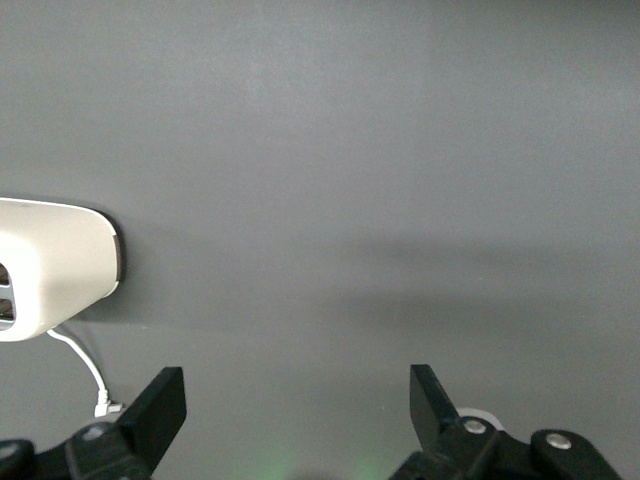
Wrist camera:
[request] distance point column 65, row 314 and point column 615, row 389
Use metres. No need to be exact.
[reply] 0.75
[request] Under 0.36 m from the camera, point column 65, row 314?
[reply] no
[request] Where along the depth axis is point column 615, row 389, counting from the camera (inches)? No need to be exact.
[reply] 22
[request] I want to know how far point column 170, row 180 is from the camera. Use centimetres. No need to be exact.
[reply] 53
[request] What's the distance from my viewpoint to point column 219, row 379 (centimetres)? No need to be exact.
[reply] 61
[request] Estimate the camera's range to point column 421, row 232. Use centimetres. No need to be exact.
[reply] 52
